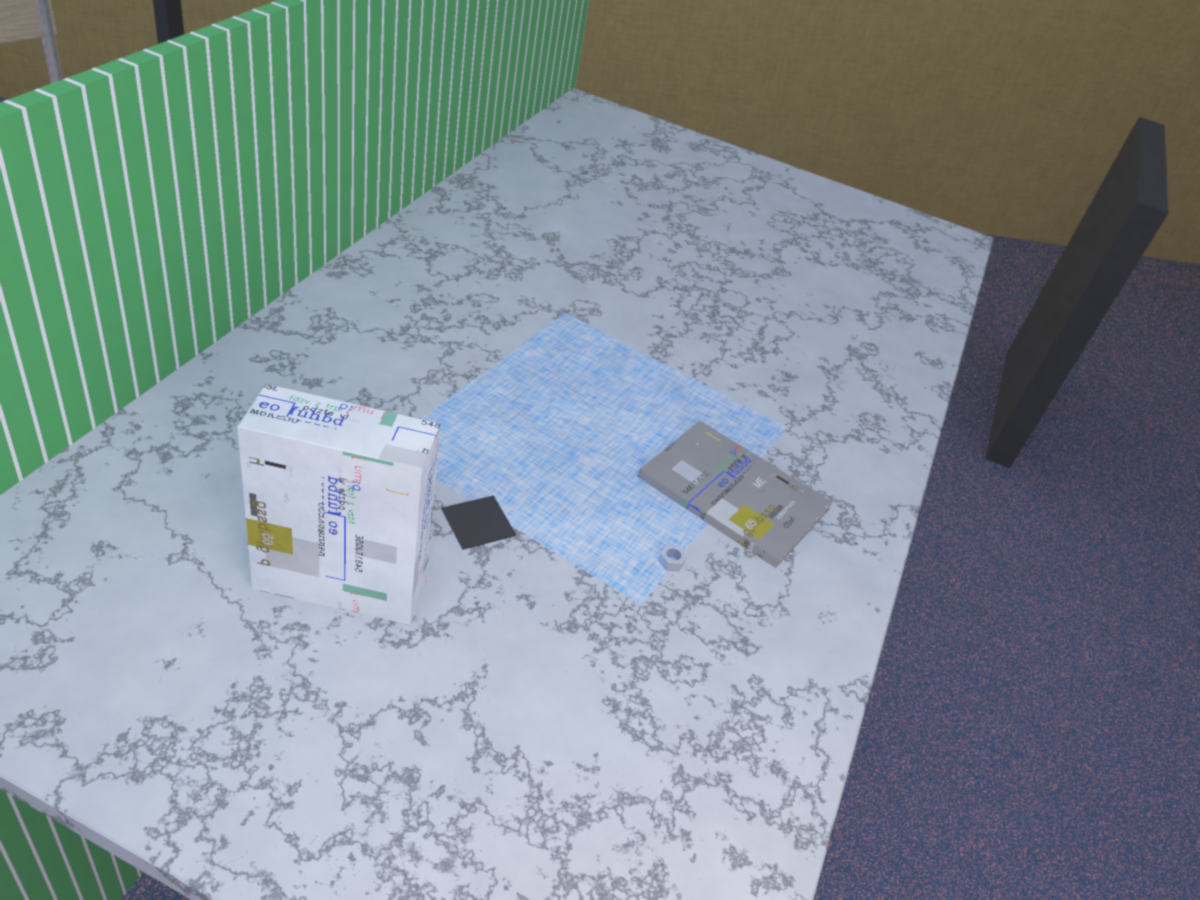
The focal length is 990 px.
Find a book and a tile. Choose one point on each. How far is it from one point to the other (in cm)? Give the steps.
Book: at (736, 492), depth ≈ 117.3 cm
Tile: at (478, 522), depth ≈ 107.8 cm
Offset in the image plane ≈ 29.5 cm
Depth offset = 117.3 − 107.8 = 9.5 cm
Total distance = √(offset in the image plane² + depth offset²) = √(29.5² + 9.5²) = 31.0 cm
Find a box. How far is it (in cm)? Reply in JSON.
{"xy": [338, 502], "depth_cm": 86.8}
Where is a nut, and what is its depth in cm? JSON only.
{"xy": [669, 562], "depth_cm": 107.0}
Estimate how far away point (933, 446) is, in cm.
132.7
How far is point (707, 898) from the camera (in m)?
0.82
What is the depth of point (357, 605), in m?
0.96
